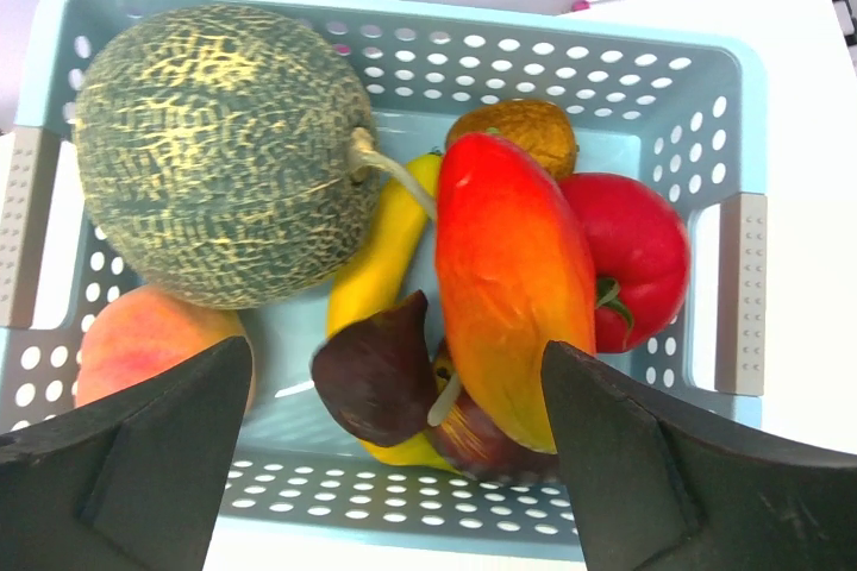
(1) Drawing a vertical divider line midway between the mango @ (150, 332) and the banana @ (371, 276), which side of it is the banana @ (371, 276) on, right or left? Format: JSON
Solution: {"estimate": "right"}
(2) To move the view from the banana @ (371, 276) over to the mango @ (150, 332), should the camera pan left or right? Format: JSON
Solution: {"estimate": "left"}
